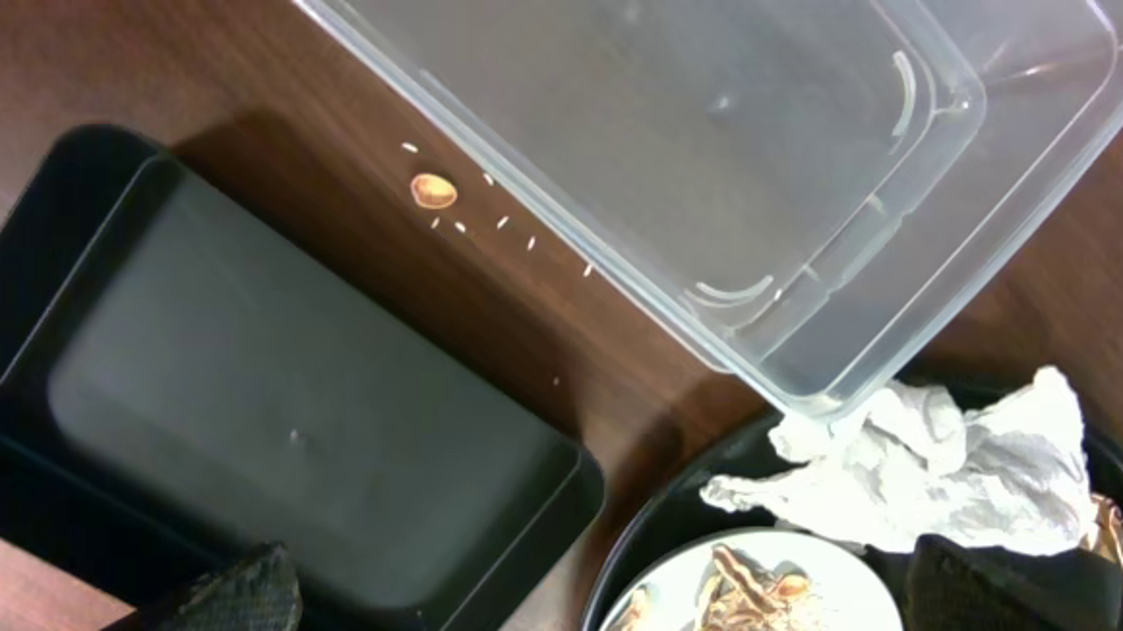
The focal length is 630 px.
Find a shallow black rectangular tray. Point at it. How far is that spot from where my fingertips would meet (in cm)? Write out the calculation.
Where the fingertips would meet: pixel (602, 571), depth ≈ 9.5 cm
Shallow black rectangular tray: pixel (117, 213), depth ≈ 28.4 cm
Ahead = object depth − fingertip depth = 28.4 − 9.5 = 18.9 cm
Right of the fingertips ≈ -22.4 cm
Down from the fingertips ≈ -9.6 cm
Total distance = √(ahead² + right² + down²) = √(18.9² + (-22.4)² + (-9.6)²) = 30.8 cm
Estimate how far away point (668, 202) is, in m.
0.308
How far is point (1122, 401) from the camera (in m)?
0.364
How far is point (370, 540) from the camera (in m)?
0.337
